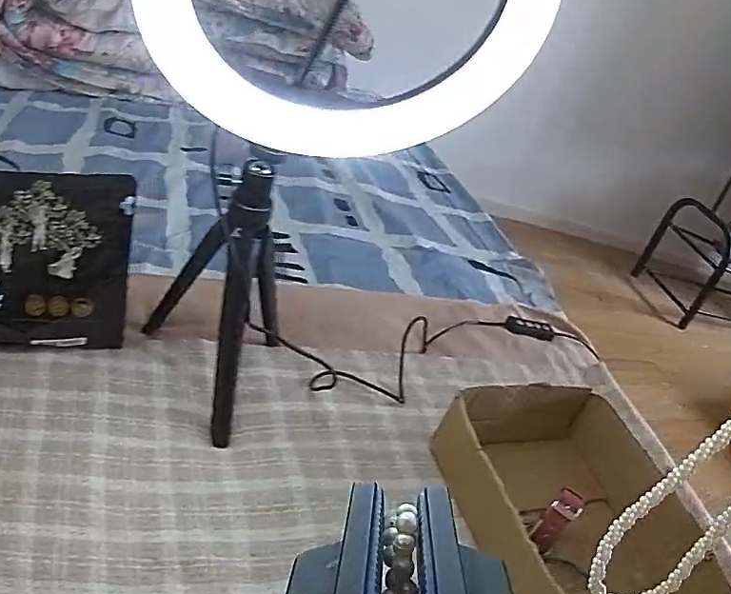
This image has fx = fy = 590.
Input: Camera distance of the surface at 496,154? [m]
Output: approximately 1.9 meters
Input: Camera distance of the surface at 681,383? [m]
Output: approximately 1.5 meters
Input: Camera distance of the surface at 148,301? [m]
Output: approximately 0.5 meters
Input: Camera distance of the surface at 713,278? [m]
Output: approximately 1.7 meters
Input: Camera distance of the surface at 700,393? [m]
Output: approximately 1.5 meters
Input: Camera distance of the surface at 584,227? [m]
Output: approximately 2.1 meters
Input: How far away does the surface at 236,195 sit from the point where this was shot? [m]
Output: approximately 0.4 meters
